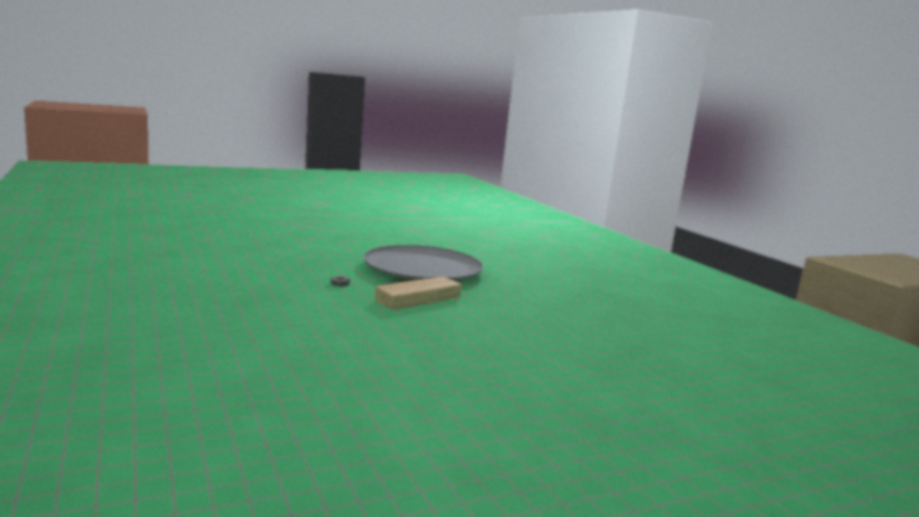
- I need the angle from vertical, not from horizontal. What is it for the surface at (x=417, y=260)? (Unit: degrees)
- 89°
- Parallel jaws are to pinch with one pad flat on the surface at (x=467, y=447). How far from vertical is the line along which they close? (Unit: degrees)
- 0°
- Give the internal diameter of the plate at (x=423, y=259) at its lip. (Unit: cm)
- 16.7 centimetres
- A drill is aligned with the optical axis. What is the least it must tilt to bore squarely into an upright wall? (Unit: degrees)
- 15°
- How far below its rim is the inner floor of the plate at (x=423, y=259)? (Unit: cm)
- 1.1 centimetres
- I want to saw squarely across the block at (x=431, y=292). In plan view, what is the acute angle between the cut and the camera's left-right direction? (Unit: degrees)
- 47°
